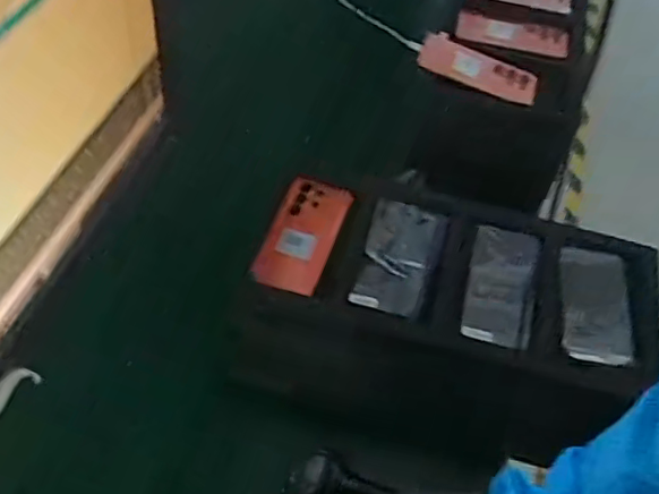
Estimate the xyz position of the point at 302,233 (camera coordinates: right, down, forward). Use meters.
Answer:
(-0.032, -0.015, 0.800)

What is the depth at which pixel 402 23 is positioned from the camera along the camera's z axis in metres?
1.249

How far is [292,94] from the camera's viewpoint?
0.878m

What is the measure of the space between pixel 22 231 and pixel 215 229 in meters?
0.426

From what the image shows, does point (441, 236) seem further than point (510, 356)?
Yes

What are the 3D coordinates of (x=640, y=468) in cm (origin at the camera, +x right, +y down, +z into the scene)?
(20.3, 14.5, 44.2)

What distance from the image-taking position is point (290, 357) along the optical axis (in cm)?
78.2

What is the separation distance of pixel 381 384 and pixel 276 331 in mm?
134

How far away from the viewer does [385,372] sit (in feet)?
2.500

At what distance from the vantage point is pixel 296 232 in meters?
0.802

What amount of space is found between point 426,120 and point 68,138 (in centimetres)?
56.7

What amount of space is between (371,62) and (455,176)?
8.20 inches

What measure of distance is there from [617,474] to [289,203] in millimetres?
490

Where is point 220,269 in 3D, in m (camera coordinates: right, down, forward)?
(-0.123, 0.025, 0.760)

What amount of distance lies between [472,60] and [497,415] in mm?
443

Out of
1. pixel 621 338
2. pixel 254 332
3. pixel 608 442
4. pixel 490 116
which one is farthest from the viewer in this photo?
pixel 490 116

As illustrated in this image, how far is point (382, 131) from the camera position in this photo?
2.949 ft

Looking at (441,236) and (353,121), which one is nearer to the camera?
(441,236)

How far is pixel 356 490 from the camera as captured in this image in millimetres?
707

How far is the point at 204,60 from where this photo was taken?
2.782 ft

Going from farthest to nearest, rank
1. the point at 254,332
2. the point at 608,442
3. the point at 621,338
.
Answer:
the point at 254,332 → the point at 621,338 → the point at 608,442

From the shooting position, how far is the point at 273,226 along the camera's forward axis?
31.84 inches

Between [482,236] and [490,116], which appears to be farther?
[490,116]
